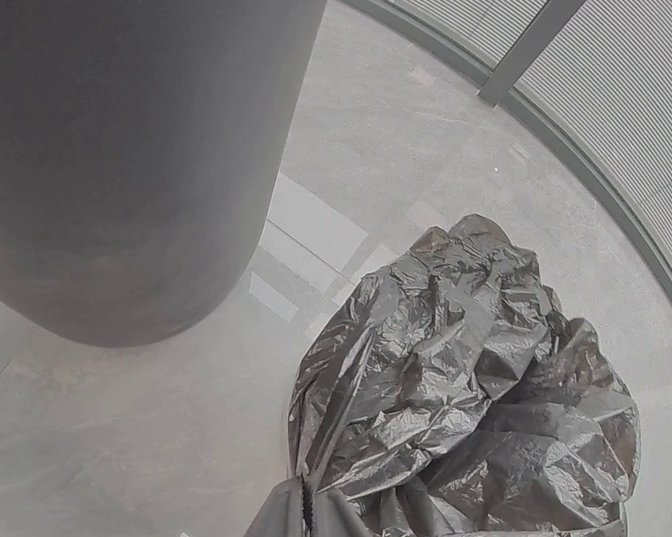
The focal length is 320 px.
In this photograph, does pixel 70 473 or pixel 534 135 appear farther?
pixel 534 135

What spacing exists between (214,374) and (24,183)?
0.30 meters

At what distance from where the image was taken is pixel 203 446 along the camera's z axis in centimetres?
30.0

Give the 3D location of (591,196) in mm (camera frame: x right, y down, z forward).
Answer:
(835, -258, 913)

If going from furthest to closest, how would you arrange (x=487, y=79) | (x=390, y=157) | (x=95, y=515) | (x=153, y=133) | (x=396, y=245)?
1. (x=487, y=79)
2. (x=390, y=157)
3. (x=396, y=245)
4. (x=95, y=515)
5. (x=153, y=133)

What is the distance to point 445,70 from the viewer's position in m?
0.91

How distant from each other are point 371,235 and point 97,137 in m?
0.44

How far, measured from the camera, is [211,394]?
0.33 m

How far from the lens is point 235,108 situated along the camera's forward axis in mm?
137

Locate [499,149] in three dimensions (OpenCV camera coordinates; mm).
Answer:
(425, -316, 788)

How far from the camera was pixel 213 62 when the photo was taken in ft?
0.35

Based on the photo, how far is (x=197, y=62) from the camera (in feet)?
0.33

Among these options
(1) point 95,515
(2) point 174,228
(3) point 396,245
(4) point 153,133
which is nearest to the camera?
(4) point 153,133

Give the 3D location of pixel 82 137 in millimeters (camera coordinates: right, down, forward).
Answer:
(-85, -49, 89)

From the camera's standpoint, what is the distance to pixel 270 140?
0.20 m

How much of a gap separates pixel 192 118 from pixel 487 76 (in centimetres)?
110.5

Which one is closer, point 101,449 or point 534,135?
point 101,449

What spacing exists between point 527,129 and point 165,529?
1.27 metres

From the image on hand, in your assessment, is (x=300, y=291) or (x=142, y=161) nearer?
(x=142, y=161)

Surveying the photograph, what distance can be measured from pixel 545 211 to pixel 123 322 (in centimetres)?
88.5

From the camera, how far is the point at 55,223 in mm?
108

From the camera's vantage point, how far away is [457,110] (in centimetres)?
80.2

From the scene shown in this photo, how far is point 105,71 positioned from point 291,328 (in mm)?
350
